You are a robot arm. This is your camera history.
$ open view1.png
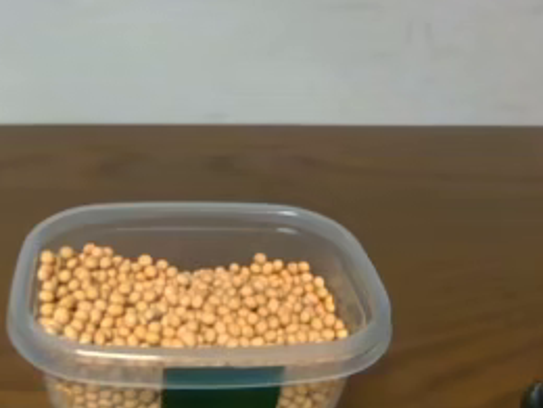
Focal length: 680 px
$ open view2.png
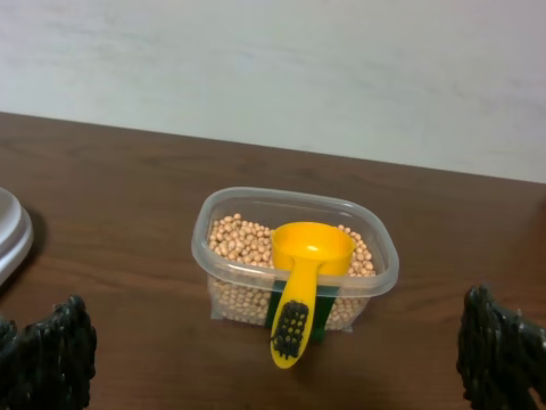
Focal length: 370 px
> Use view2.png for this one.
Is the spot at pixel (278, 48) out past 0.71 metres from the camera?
no
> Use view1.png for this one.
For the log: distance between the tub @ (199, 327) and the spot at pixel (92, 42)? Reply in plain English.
The real-world distance between the tub @ (199, 327) and the spot at pixel (92, 42) is approximately 0.360 metres.
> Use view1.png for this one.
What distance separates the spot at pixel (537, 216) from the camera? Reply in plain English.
From the lens, the spot at pixel (537, 216) is about 0.544 metres away.
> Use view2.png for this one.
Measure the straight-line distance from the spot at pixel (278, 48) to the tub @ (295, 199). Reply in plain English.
Between the spot at pixel (278, 48) and the tub @ (295, 199), the distance is 0.296 metres.
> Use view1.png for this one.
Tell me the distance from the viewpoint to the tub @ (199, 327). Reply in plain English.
The tub @ (199, 327) appears at a camera distance of 0.292 metres.
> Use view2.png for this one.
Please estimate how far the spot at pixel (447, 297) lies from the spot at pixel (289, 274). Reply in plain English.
The distance of the spot at pixel (447, 297) from the spot at pixel (289, 274) is about 0.198 metres.
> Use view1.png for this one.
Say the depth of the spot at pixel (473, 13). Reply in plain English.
The spot at pixel (473, 13) sits 0.642 metres from the camera.
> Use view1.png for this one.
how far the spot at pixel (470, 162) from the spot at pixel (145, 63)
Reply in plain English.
Straight-line distance, the spot at pixel (470, 162) to the spot at pixel (145, 63): 0.295 metres.
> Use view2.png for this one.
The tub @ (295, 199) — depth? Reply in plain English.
The tub @ (295, 199) appears at a camera distance of 0.345 metres.
